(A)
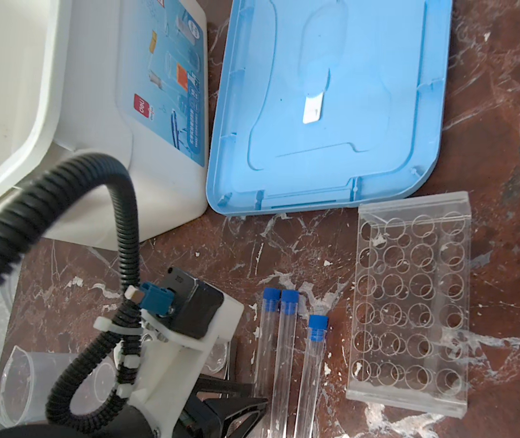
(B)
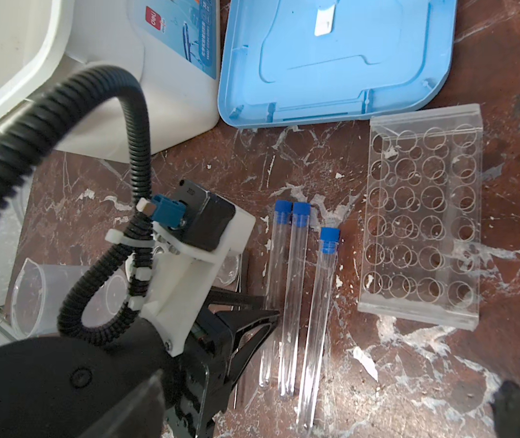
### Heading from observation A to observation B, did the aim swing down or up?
down

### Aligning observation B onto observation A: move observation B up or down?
down

